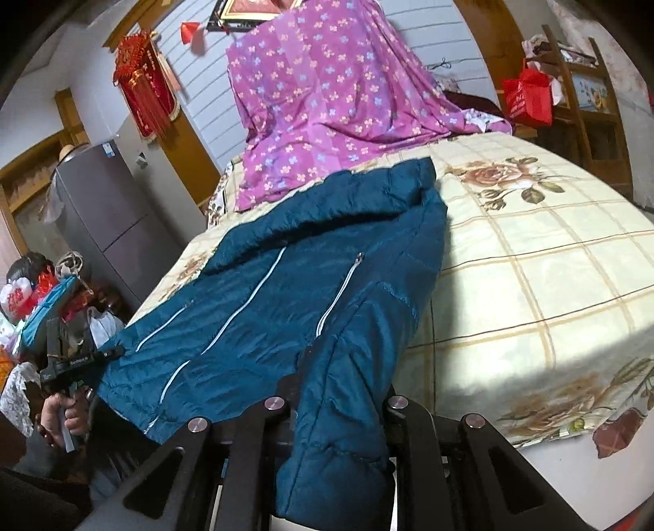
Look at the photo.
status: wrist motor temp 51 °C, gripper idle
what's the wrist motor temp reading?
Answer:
51 °C
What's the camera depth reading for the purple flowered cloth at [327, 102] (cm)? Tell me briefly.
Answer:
Approximately 99.2 cm.
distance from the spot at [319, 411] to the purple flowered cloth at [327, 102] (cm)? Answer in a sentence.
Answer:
It comes to 133.0 cm.
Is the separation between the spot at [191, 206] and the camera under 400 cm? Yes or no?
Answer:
Yes.
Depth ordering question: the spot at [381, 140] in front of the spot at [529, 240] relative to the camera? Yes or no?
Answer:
No.
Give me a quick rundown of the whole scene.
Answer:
A gripper is reaching over a bed in a cluttered bedroom, with a padded jacket laid out on the patterned sheet. A purple cloth is heaped behind it, and a fridge and piled-up bags are off to the left. A hand holding part of a device is visible at the lower left.
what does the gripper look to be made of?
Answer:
It looks like black plastic held together with metal screws.
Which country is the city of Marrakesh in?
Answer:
Morocco
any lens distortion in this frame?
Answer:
Yes, the view is wide-angle with a tilted horizon and dark curved corners at the top.
